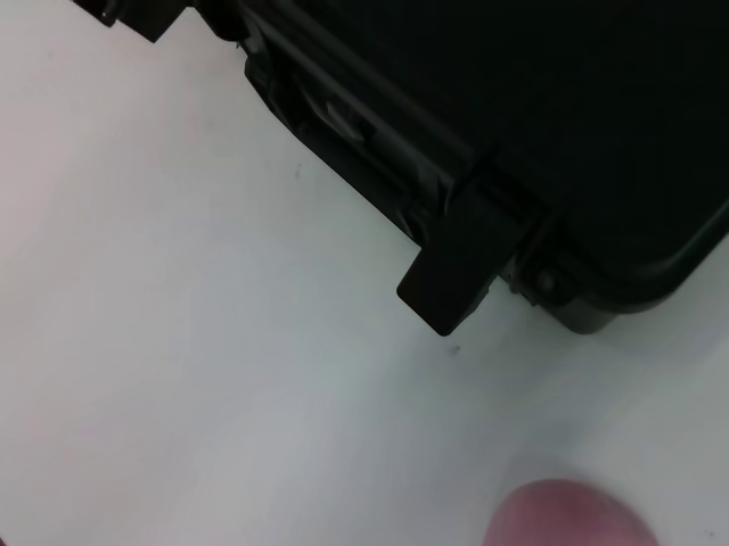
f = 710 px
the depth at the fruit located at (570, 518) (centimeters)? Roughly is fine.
28
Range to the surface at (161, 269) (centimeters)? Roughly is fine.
36
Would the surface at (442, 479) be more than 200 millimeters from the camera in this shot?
yes
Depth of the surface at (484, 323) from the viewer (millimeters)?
320
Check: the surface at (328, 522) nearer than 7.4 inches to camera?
no
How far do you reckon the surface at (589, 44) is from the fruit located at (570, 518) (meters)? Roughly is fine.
0.18
